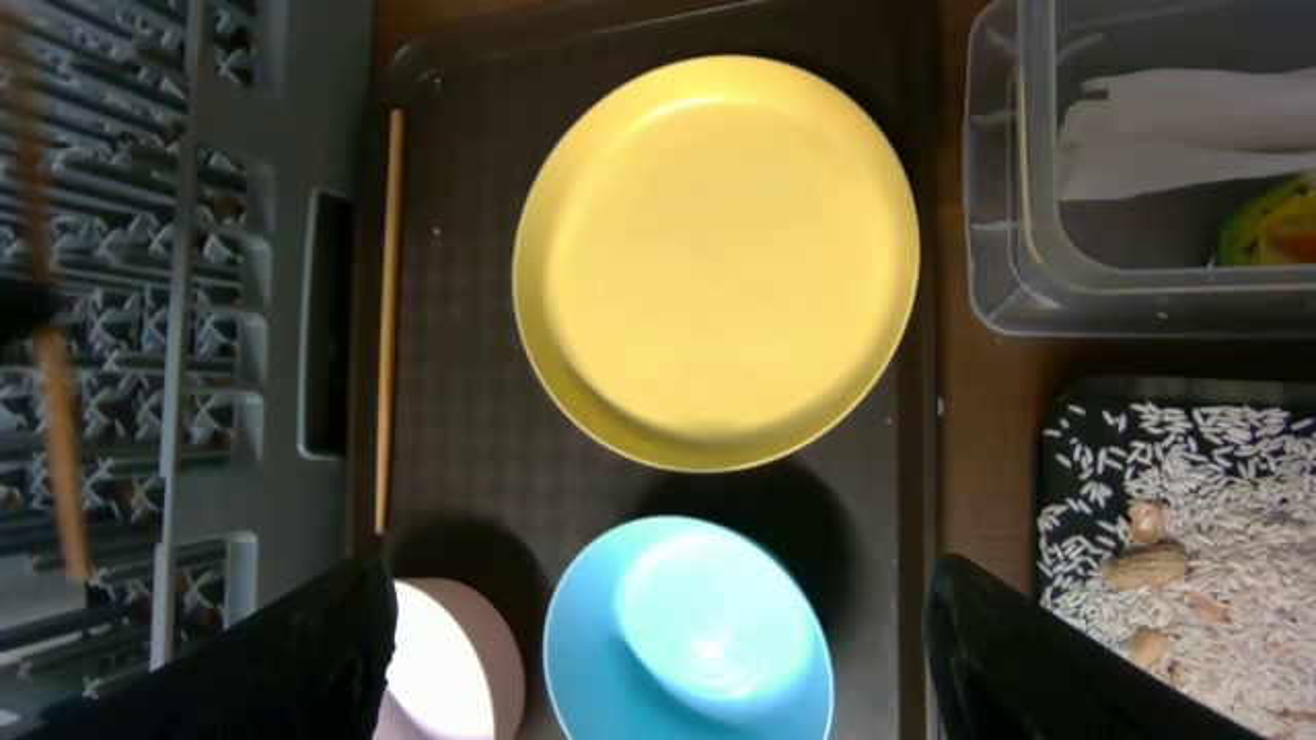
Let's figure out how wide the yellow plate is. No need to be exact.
0.18 m.
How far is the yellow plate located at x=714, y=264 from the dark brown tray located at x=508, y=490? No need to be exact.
0.15 m.
